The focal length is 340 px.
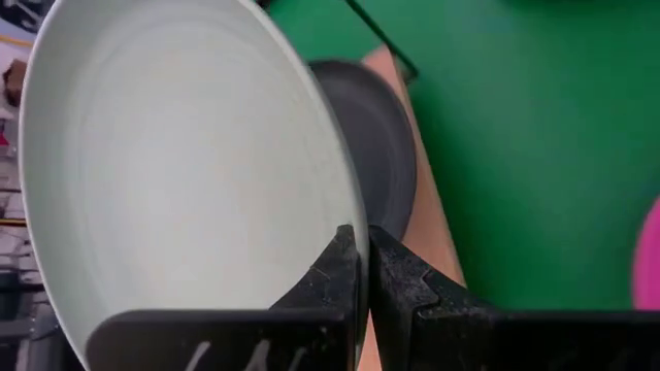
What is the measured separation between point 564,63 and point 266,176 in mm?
200

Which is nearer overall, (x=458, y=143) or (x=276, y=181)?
(x=276, y=181)

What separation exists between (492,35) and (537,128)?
0.076 m

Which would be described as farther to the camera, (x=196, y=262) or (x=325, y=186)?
(x=196, y=262)

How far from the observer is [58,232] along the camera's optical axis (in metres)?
0.177

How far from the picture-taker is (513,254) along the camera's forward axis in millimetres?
212

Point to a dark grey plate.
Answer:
(376, 134)

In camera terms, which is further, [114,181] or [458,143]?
[458,143]

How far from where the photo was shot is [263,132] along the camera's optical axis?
12.7 cm

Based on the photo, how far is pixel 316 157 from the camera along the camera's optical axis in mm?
114

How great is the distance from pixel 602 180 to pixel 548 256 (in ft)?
0.172

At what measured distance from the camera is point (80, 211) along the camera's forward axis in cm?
18.0

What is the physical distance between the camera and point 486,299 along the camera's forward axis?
0.715 feet

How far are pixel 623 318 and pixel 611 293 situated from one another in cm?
19.5

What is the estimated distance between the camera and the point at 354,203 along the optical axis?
89 mm

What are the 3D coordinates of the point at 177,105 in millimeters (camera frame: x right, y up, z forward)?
(-69, 37, 147)

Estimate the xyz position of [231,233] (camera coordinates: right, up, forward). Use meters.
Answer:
(-0.045, -0.020, 0.150)

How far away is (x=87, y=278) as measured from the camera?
0.178m
